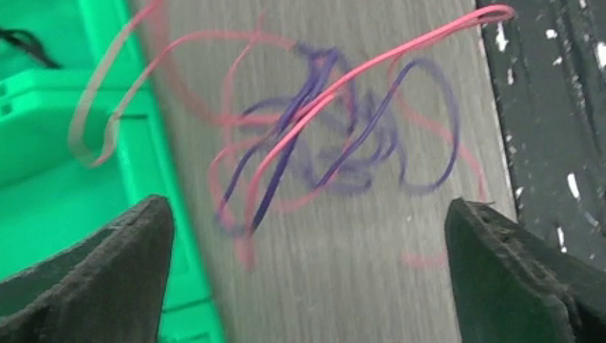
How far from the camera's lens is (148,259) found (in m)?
0.130

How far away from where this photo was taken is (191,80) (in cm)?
37.9

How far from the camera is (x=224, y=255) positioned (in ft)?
1.165

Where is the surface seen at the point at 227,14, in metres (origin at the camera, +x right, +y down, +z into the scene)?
(-0.048, -0.100, 0.383)

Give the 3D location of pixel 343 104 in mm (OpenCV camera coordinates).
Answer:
(25, -40, 358)

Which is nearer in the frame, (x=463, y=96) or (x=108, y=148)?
(x=463, y=96)

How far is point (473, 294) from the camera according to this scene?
127 mm

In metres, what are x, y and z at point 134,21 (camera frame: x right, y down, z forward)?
(-0.103, -0.092, 0.374)

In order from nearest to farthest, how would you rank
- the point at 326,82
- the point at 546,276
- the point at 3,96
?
the point at 546,276, the point at 3,96, the point at 326,82

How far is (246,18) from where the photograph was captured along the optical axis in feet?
1.245

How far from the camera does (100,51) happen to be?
337mm

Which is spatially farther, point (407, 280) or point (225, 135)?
point (225, 135)

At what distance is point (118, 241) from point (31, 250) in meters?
0.291

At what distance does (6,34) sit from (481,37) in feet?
0.933

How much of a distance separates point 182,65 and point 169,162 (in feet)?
0.247

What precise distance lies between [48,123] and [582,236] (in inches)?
11.38

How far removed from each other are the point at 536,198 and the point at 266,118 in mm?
161

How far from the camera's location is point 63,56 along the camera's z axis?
1.286 ft

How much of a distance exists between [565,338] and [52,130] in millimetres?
305

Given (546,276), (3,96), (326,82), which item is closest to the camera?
(546,276)

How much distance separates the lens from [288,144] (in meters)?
0.360

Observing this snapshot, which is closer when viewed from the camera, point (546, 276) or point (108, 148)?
point (546, 276)

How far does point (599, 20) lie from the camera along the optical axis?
0.337 meters
